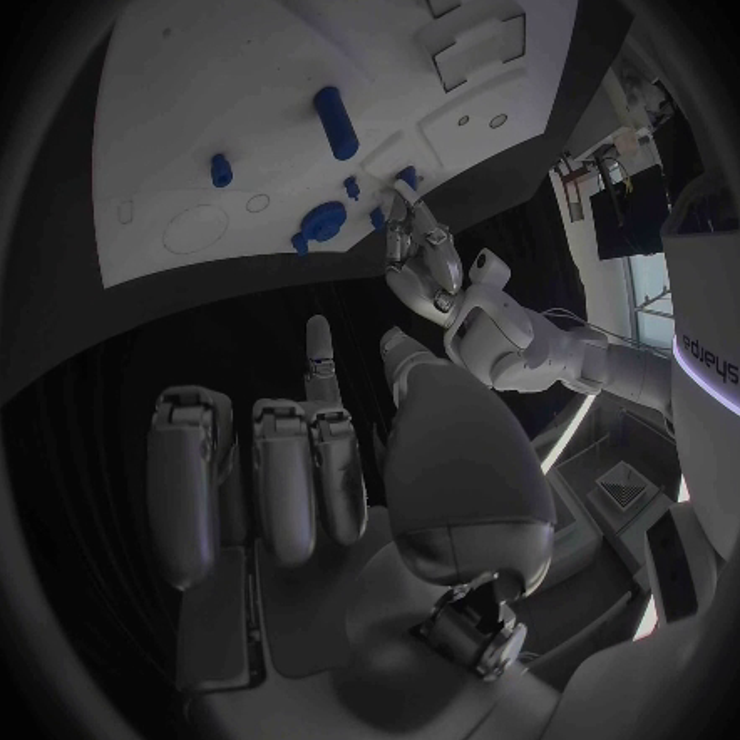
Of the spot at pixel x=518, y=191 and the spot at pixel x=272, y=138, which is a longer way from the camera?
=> The spot at pixel x=518, y=191 is further.
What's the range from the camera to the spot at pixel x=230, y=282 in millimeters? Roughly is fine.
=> Estimated at 296 millimetres.
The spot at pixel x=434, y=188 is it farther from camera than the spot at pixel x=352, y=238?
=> no
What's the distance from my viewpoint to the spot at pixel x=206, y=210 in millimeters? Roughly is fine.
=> About 143 millimetres from the camera.
